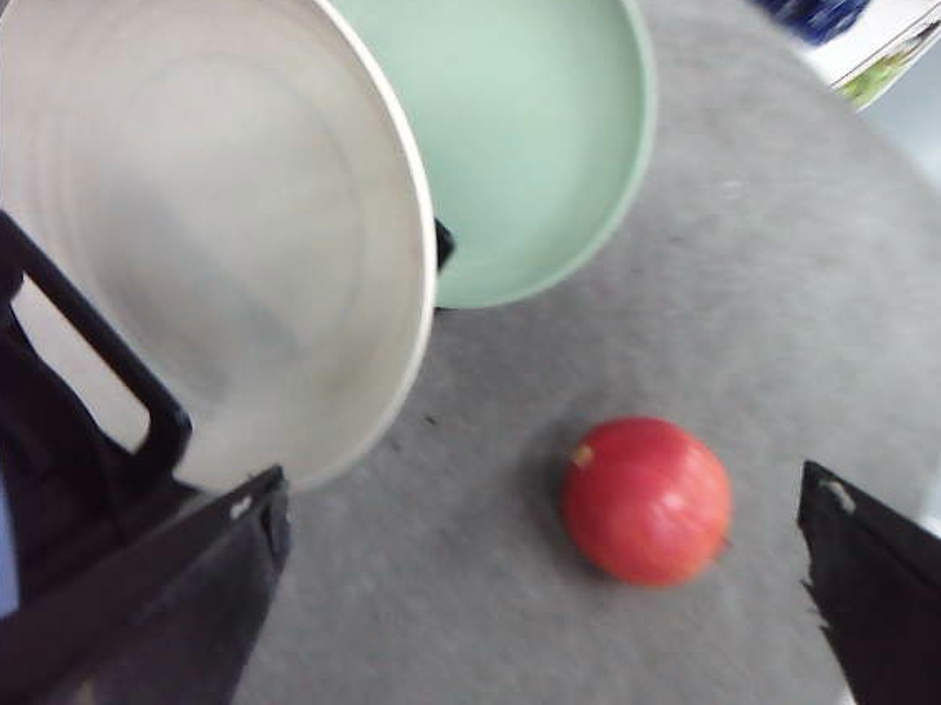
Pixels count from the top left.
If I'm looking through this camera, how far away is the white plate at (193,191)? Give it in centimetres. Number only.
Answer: 31.9
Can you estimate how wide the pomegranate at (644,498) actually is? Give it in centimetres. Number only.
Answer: 8.2
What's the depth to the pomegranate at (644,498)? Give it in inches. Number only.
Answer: 13.5
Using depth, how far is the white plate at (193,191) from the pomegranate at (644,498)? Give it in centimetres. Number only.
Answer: 23.8
